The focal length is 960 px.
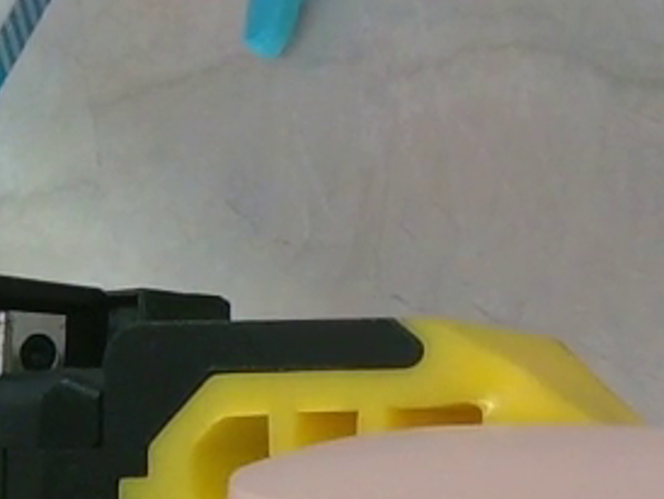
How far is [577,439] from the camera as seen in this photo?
0.080 metres

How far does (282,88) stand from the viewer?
47.8 cm

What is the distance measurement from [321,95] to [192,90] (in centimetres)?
9.0

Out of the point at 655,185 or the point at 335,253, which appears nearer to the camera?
the point at 655,185

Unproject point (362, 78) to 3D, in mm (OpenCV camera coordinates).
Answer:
(15, -79, 448)

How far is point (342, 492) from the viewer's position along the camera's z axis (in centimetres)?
7.0

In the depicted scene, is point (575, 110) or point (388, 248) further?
point (388, 248)

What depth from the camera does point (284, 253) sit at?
450 millimetres

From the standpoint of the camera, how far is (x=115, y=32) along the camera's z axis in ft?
1.877

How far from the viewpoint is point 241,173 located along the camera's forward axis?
0.480 meters

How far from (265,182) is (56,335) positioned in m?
0.328

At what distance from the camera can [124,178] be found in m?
0.535

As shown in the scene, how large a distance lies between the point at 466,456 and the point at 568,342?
28.5cm

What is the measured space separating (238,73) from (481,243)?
17.9cm

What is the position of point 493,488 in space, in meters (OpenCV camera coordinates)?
(0.012, 0.018, 0.068)

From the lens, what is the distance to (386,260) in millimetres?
413

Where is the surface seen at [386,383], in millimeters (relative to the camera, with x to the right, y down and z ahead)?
(6, 15, 106)

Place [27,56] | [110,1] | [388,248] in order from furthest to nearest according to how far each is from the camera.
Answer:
[27,56] > [110,1] > [388,248]

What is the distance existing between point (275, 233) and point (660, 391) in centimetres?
20.2

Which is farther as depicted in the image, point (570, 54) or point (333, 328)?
point (570, 54)

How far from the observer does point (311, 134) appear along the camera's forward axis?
458 mm

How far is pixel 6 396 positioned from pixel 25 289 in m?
0.021

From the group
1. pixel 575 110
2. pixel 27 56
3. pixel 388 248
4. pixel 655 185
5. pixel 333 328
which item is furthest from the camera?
pixel 27 56
